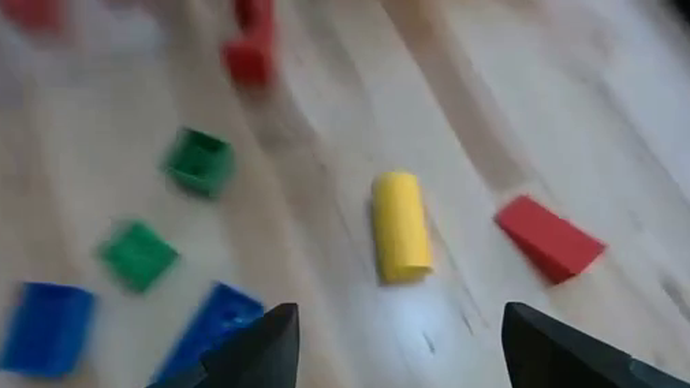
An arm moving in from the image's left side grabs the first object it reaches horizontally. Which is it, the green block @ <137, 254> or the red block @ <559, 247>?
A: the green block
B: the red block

A

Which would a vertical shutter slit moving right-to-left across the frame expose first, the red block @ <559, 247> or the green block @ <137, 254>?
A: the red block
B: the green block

A

